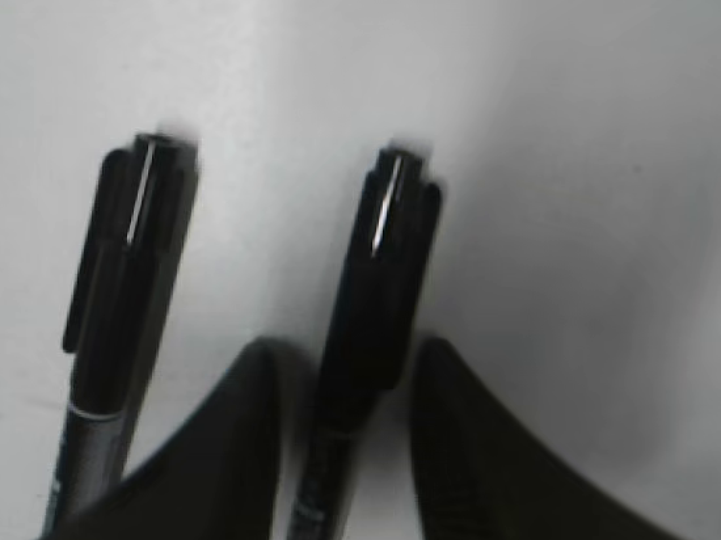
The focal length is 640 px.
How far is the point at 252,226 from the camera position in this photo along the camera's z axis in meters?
0.097

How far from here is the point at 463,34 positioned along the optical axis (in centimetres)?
8.7

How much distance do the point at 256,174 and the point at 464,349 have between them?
0.141 feet

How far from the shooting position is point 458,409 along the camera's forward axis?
0.093 metres

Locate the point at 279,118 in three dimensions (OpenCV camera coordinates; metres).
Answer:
(-0.012, -0.022, 0.092)

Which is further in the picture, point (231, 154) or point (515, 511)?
point (231, 154)

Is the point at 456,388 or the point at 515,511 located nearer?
the point at 515,511

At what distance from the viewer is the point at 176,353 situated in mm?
104

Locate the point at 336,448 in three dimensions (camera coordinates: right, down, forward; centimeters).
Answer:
(-0.4, 3.0, 10.7)

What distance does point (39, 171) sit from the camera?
0.095m

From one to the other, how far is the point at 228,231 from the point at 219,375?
0.026 meters

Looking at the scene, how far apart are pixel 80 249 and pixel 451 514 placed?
6.8cm

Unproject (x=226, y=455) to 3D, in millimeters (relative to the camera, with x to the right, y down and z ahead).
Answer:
(-17, 23, 81)

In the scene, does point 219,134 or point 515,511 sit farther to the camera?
point 219,134

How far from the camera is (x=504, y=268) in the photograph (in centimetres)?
9.8

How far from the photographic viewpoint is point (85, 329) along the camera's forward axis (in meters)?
0.098

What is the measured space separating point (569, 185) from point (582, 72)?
0.016m

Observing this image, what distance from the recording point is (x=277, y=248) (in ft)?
0.322

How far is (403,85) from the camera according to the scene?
90mm

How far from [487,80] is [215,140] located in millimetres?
39
